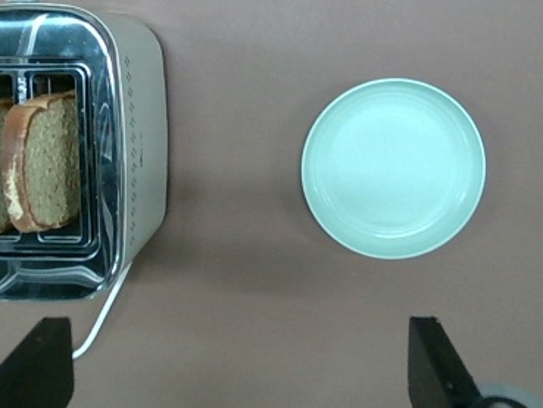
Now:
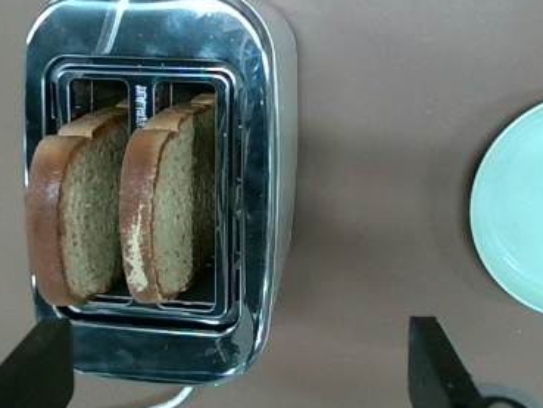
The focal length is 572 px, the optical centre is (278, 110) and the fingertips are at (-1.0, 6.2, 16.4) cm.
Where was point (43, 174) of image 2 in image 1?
out of view
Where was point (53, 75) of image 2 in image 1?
out of view
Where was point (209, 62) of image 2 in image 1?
[69, 59]
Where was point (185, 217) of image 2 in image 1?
[58, 172]
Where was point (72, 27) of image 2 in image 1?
out of view
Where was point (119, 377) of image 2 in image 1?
[15, 298]
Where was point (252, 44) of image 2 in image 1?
[98, 45]
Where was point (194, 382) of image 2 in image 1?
[71, 298]
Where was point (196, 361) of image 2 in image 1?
[70, 281]
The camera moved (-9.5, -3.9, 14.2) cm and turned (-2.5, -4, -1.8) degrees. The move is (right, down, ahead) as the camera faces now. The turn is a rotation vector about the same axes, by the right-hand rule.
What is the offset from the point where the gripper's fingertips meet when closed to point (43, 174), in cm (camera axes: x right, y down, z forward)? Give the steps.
Match in image 1: out of view, so can't triangulate
Estimated depth ≈ 29.6 cm
Right of the camera = (x - centre x) × depth / focal length = (43 - 278) × 29.6 / 572 = -12.2 cm
Down from the camera = (y - centre y) × depth / focal length = (174 - 110) × 29.6 / 572 = 3.3 cm
Offset = (right, down, depth) - fingertips = (-12.2, 3.3, 29.6) - (-1.0, 6.2, 16.4) = (-11.2, -2.9, 13.2) cm
Between the fingers? no
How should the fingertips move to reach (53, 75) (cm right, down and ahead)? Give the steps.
Match in image 1: out of view, so can't triangulate
Estimated depth ≈ 33.4 cm
Right of the camera = (x - centre x) × depth / focal length = (53 - 278) × 33.4 / 572 = -13.1 cm
Down from the camera = (y - centre y) × depth / focal length = (75 - 110) × 33.4 / 572 = -2.0 cm
Offset = (right, down, depth) - fingertips = (-13.1, -2.0, 33.4) - (-1.0, 6.2, 16.4) = (-12.1, -8.2, 17.0) cm
Between the fingers? no
